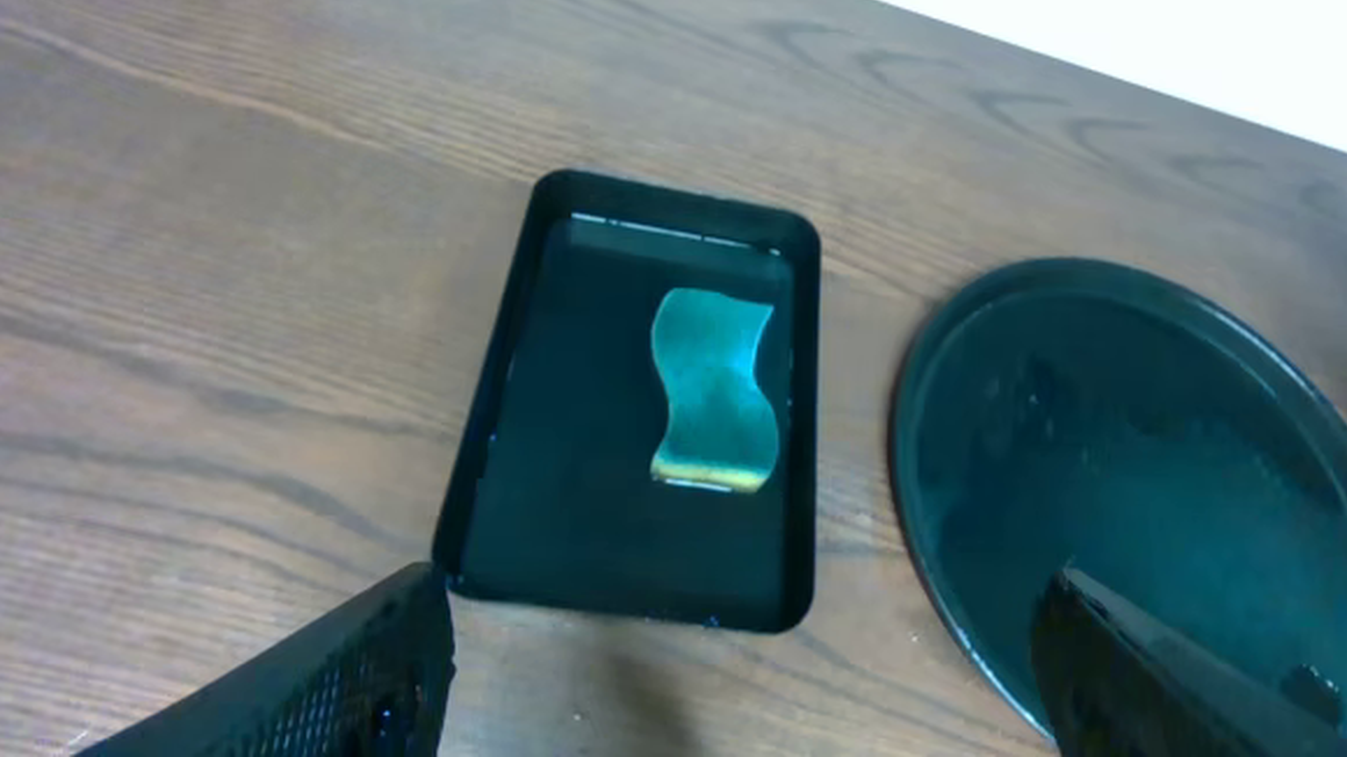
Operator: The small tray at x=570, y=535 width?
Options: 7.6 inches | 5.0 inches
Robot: 7.6 inches
